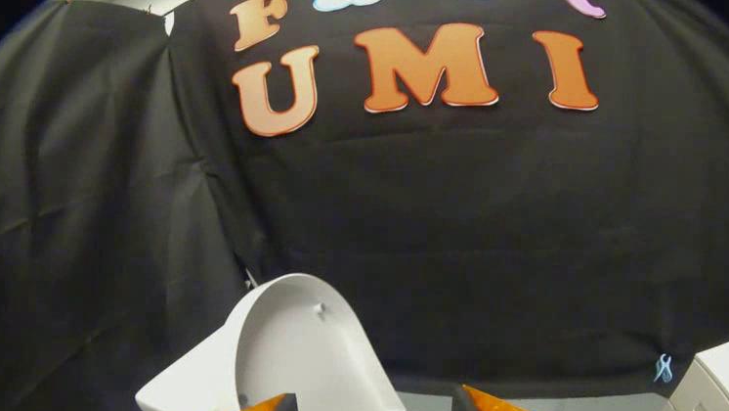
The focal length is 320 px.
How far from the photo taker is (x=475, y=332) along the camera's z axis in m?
0.954

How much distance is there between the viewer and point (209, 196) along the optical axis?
1.079m

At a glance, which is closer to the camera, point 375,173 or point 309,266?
point 375,173

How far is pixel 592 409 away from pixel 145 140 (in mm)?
1925

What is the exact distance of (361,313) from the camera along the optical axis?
108.1 centimetres

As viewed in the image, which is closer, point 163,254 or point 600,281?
point 600,281

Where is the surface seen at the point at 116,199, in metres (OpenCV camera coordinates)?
(-0.769, -0.076, 0.787)

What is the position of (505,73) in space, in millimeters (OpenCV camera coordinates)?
(392, -461, 794)

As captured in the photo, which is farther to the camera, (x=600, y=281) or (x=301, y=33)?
(x=301, y=33)

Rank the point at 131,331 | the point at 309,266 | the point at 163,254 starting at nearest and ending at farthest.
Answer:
the point at 131,331 → the point at 163,254 → the point at 309,266

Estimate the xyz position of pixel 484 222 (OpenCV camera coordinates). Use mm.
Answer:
(345, 46, 884)

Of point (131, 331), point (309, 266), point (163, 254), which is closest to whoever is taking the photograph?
point (131, 331)

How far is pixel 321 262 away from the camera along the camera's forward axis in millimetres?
1083

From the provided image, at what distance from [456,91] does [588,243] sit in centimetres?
63.7

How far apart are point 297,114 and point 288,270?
2.077ft

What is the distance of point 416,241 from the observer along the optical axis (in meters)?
0.957

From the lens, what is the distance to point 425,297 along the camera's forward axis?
0.986 meters

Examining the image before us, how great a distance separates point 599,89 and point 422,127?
58.6 centimetres

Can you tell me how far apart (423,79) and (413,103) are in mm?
89

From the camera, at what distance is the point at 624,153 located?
2.356 ft

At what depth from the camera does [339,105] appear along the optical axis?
944 millimetres

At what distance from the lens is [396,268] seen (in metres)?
0.995

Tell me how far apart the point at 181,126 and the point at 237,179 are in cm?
33.6
